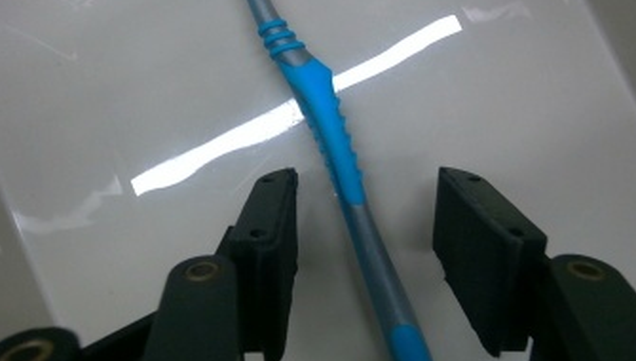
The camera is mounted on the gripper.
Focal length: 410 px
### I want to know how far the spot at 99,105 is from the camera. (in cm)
Estimated at 12.1 centimetres.

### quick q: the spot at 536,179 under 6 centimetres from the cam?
no

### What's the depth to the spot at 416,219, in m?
I'd say 0.114 metres.

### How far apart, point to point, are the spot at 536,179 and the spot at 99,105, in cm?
Somewhere around 12.7 centimetres.

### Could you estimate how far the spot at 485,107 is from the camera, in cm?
11.4 centimetres, roughly.

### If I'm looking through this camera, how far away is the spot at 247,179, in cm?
Its depth is about 11.7 centimetres.

